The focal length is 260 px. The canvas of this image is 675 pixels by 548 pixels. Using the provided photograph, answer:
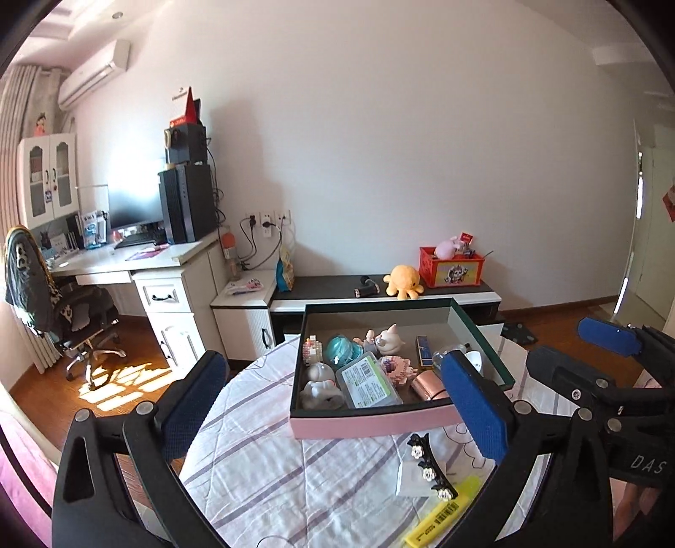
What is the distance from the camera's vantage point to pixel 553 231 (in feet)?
4.443

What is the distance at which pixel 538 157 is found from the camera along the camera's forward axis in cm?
117.7

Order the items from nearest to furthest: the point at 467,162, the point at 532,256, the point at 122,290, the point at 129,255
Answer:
1. the point at 129,255
2. the point at 467,162
3. the point at 532,256
4. the point at 122,290

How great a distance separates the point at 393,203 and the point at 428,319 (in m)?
1.008

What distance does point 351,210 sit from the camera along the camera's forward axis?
1.357 m

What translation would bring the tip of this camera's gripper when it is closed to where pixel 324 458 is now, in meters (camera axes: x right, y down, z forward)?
(-0.007, 0.169, 0.110)

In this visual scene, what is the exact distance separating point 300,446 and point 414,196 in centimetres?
133.8

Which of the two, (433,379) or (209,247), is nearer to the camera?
(433,379)

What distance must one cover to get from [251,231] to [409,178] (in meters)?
0.913

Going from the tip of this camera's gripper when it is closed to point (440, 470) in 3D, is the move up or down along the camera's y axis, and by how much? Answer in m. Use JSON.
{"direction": "down", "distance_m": 0.157}

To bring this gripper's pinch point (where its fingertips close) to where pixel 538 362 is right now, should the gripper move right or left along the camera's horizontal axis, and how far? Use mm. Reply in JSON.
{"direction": "right", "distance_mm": 102}

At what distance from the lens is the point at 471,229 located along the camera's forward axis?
4.540ft

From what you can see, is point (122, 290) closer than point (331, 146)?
No

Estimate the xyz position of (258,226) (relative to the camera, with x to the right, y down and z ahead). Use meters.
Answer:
(-0.401, -0.281, 1.373)

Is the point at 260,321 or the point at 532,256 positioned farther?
the point at 532,256

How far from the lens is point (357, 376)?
12.17 inches

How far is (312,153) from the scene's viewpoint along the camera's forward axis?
1.245 meters

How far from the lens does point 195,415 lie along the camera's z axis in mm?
75

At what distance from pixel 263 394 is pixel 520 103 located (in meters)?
1.978

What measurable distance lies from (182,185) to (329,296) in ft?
2.879

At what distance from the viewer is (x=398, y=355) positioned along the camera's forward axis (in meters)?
0.397

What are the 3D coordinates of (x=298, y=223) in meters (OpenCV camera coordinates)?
(-0.182, -0.291, 1.387)

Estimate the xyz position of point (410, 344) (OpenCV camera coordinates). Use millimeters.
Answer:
(134, 114, 419)

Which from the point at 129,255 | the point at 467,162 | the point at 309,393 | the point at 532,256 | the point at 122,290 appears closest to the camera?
the point at 309,393

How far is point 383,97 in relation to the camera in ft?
3.683

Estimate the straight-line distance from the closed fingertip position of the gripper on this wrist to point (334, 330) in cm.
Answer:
34.1

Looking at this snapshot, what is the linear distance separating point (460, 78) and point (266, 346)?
1.858 metres
